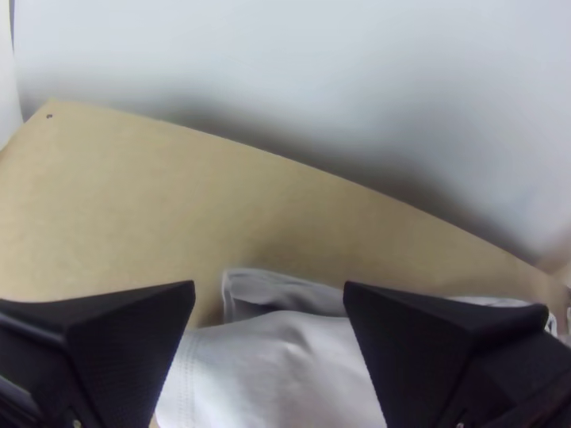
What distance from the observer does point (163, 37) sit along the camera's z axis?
31.9 centimetres

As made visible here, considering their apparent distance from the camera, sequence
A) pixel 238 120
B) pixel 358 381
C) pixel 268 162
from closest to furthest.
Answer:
pixel 358 381 < pixel 268 162 < pixel 238 120

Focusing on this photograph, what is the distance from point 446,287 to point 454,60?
12.10 inches

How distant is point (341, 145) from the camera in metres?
0.452

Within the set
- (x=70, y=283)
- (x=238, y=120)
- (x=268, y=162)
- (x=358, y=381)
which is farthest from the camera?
(x=238, y=120)

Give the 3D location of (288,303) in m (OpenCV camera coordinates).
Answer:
(0.002, 0.054, 0.157)

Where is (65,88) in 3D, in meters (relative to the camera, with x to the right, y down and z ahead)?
(-0.447, -0.265, 0.382)

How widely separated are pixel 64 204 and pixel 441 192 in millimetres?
589

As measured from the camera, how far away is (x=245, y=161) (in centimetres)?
21.2

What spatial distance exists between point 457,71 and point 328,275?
1.165 feet

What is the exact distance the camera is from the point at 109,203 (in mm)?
151

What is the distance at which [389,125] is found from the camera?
402 mm

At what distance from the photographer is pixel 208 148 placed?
0.207 metres

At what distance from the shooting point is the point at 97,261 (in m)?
0.129

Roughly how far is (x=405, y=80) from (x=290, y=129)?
0.203 metres

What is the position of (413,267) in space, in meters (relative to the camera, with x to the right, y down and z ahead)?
(0.108, 0.044, 0.210)

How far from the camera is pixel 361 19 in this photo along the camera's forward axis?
0.277 meters

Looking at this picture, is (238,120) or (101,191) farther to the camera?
(238,120)

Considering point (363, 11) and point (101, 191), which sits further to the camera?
point (363, 11)

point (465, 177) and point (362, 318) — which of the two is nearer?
point (362, 318)

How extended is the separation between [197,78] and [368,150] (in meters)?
0.309

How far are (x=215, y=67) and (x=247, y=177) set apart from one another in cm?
26.0

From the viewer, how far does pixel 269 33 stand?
0.313m
